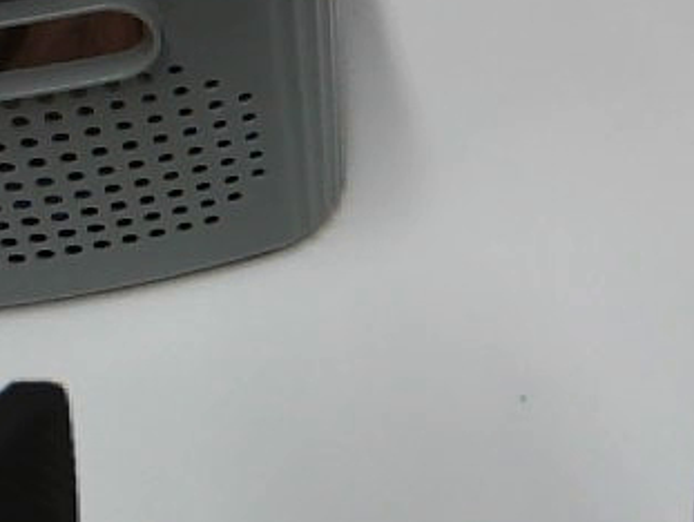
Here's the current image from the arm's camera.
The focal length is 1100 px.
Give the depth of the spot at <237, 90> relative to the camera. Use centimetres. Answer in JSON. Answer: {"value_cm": 36.6}
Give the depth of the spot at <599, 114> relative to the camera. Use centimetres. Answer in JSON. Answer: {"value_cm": 49.2}
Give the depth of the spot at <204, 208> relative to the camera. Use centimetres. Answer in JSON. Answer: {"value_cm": 41.1}
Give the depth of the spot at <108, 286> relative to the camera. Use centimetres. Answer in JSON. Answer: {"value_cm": 43.7}
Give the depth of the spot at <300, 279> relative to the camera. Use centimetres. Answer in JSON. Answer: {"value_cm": 44.7}
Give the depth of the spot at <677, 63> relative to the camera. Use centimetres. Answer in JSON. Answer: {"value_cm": 50.9}
